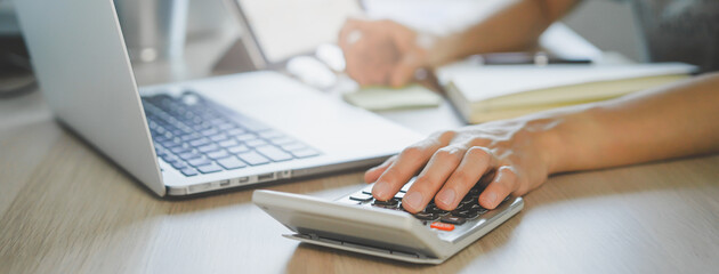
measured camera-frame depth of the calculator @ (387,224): 62.5 cm
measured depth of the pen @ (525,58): 107.7 cm
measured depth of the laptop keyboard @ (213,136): 86.9 cm
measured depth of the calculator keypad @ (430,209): 70.9 cm
